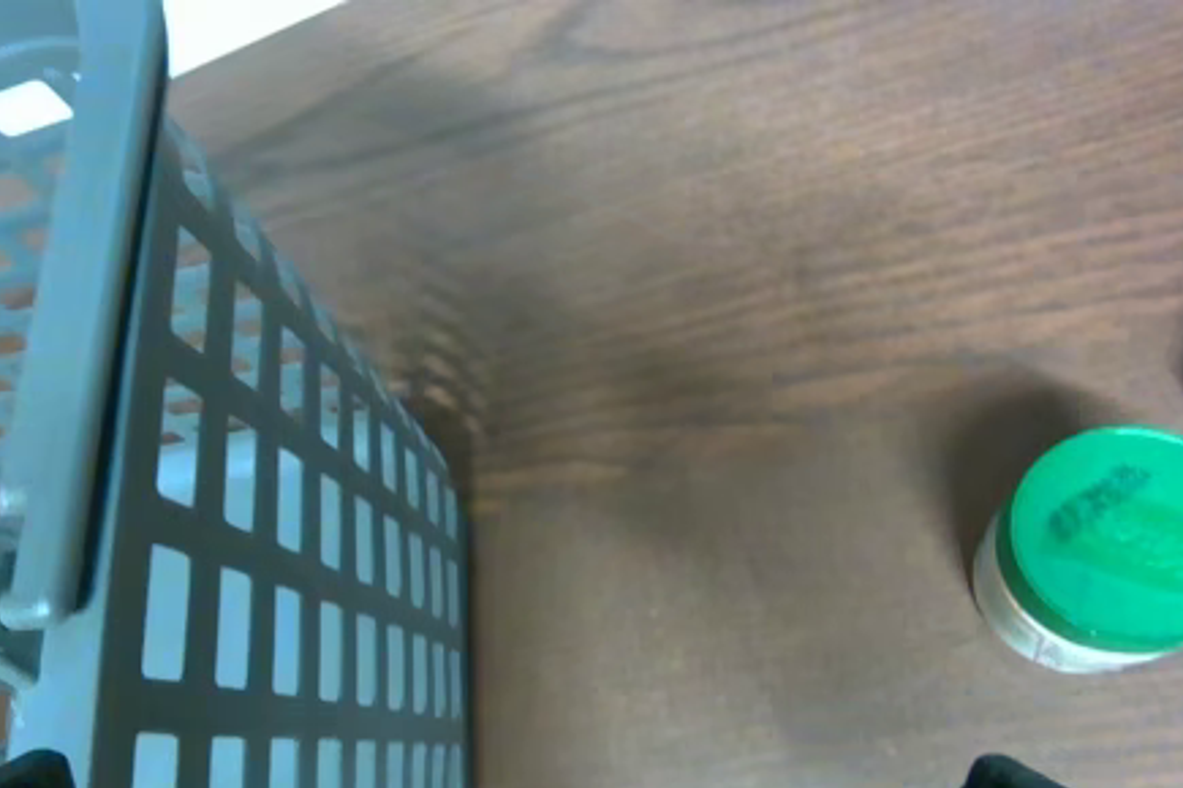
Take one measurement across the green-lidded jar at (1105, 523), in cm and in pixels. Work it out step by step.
Actual size ≈ 6.5 cm
Endpoints: (1064, 441), (1169, 650)
Size in the image = √((1169 - 1064)² + (650 - 441)²) = 234 px
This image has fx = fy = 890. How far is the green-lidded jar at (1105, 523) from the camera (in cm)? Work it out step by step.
Distance from the camera = focal length × actual size / size in the image = 890 × 6.5 / 234 = 24.7 cm
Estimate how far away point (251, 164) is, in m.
0.531
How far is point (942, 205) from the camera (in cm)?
38.6
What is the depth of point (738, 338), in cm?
39.9
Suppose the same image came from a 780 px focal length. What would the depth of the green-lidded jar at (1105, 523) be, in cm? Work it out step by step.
Distance from the camera = focal length × actual size / size in the image = 780 × 6.5 / 234 = 21.7 cm
